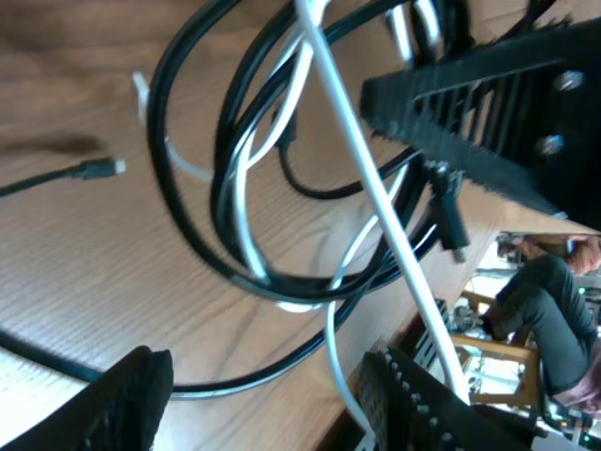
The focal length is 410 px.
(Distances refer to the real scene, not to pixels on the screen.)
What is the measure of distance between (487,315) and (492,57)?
7.075ft

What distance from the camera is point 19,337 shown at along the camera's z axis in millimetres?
207

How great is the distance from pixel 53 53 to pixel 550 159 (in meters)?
0.243

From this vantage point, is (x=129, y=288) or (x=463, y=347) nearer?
(x=129, y=288)

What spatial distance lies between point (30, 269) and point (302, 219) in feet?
0.754

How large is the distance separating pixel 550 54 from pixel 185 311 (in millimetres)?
253

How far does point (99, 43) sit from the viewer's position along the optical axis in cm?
23.2

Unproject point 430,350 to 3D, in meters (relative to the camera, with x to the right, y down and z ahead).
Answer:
(0.172, 0.166, 0.556)

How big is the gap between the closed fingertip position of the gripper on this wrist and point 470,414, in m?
0.046

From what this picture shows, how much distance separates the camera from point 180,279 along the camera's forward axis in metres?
0.284

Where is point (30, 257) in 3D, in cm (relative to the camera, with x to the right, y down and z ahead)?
(-14.8, 1.7, 21.0)

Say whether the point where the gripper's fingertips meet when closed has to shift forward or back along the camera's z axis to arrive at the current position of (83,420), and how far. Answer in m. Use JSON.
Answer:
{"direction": "back", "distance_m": 0.035}

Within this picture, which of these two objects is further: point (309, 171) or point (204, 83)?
point (309, 171)

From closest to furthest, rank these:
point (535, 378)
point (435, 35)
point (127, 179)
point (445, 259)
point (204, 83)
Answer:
point (435, 35) → point (127, 179) → point (204, 83) → point (445, 259) → point (535, 378)

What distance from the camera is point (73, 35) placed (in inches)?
8.70

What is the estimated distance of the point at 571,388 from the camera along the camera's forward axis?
168.0 cm

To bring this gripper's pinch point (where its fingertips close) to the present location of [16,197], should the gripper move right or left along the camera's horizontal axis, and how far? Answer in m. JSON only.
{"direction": "left", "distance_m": 0.142}

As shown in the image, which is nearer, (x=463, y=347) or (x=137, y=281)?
(x=137, y=281)

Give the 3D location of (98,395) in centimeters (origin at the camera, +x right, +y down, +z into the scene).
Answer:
(-3.5, 2.9, 6.6)

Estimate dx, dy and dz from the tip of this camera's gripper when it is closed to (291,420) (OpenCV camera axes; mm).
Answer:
(-1, 149, 287)

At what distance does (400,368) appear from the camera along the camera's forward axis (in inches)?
3.27

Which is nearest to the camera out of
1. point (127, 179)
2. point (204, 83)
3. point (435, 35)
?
point (435, 35)

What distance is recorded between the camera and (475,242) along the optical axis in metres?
0.740

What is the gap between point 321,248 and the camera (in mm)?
407

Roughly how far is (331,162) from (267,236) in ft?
0.371

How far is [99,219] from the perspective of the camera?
0.238 meters

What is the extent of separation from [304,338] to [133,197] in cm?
22.0
